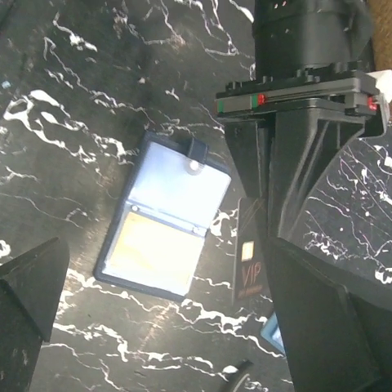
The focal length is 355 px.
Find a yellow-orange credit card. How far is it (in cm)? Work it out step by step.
Pixel: (154, 249)
Opposite edges: (117, 240), (193, 269)
Apparent size = sqrt((193 - 117)^2 + (269 - 240)^2) = 81 px
Actual size: about 8.7 cm
Distance from the camera = focal length * actual size / apparent size = 355 * 8.7 / 81 = 38.1 cm
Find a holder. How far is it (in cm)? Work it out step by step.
Pixel: (162, 224)
Opposite edges: (137, 290), (195, 138)
Apparent size = sqrt((195 - 137)^2 + (290 - 138)^2) = 163 px
Actual size: about 16.5 cm
Distance from the camera = focal length * actual size / apparent size = 355 * 16.5 / 163 = 35.9 cm
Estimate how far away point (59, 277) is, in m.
0.14
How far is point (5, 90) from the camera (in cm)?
31.8
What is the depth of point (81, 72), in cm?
33.8
